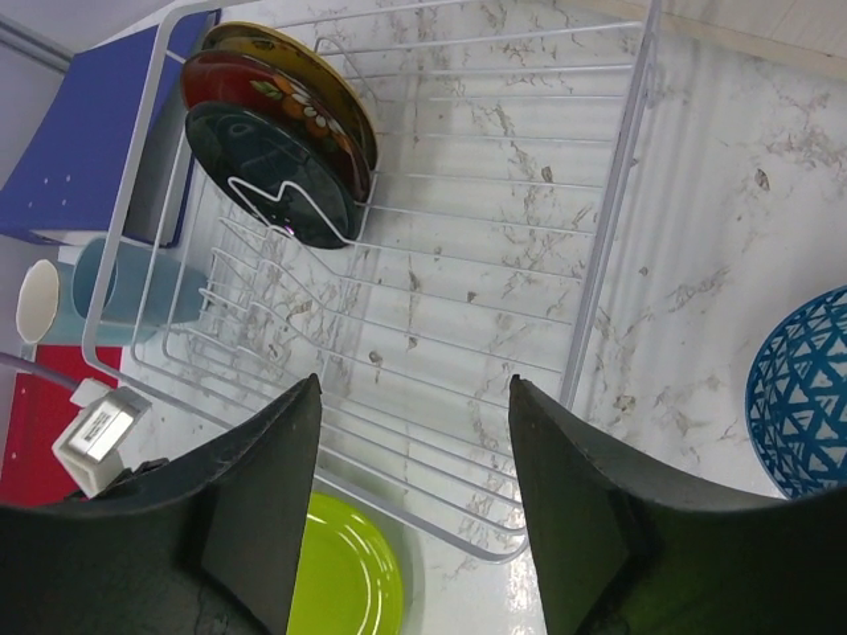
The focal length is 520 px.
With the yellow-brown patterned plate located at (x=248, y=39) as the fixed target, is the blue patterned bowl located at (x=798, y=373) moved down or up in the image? up
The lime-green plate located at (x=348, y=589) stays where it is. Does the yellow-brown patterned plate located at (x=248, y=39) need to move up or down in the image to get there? down
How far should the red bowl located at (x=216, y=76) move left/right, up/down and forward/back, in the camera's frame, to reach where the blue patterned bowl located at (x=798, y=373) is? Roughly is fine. right 33 centimeters, down 19 centimeters and back 8 centimeters
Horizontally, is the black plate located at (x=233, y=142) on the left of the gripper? yes
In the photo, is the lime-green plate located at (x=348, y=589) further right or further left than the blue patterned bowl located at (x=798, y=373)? left
